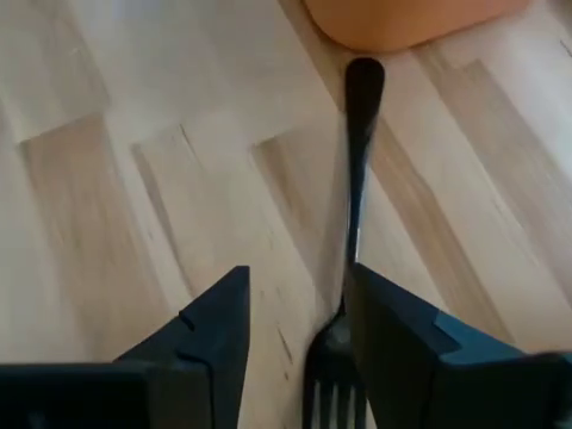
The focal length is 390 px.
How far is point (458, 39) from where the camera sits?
0.607 ft

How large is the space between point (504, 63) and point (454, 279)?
0.341 feet

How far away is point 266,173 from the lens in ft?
0.541

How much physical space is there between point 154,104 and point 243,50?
4.8 cm

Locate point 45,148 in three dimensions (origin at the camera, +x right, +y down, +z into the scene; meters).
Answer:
(-0.104, -0.029, 0.161)

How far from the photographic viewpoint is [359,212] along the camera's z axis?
0.537 feet

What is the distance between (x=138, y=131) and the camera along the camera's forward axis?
0.165 m

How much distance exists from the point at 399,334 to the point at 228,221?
10.0 centimetres

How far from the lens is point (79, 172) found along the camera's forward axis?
16.0 centimetres

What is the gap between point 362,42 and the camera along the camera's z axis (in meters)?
0.171

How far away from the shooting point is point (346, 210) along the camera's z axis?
0.164 m

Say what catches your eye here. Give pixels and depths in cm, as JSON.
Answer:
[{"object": "black-handled fork", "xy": [353, 215], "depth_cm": 16.3}]

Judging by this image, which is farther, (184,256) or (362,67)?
(362,67)

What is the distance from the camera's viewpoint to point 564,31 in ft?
0.620

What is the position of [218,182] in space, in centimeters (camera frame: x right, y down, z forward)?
(-2.9, -1.3, 16.3)

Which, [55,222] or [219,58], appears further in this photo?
[219,58]

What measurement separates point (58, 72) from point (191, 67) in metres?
0.060
